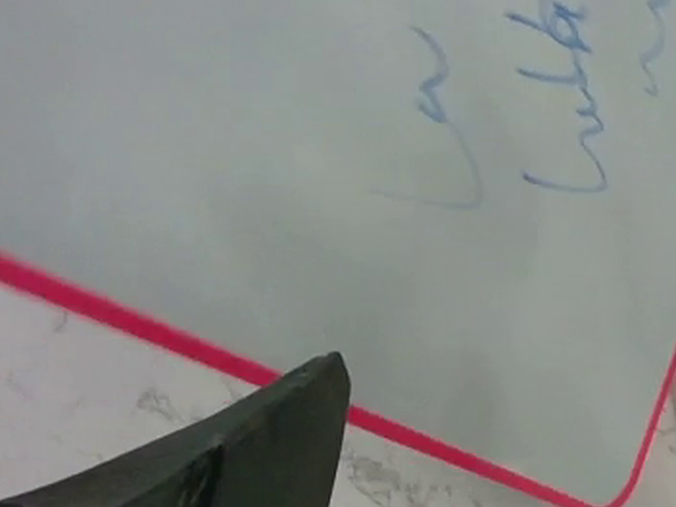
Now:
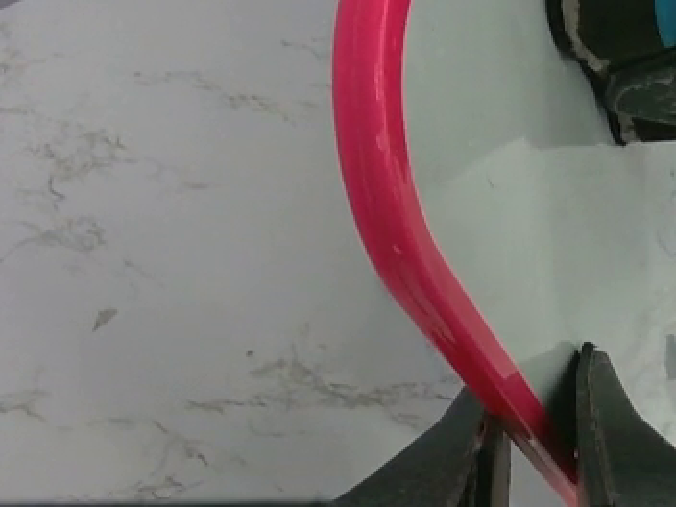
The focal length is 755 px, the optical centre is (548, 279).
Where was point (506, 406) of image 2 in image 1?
on the gripper
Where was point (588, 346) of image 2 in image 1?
moved
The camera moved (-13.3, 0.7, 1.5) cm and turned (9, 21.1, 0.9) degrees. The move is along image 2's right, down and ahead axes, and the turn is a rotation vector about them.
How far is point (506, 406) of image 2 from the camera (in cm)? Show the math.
In image 1: it moves with the camera, so can't triangulate
Estimated depth ≈ 10.8 cm
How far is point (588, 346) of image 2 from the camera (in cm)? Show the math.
In image 1: it moved, so can't triangulate
Estimated depth ≈ 15.5 cm
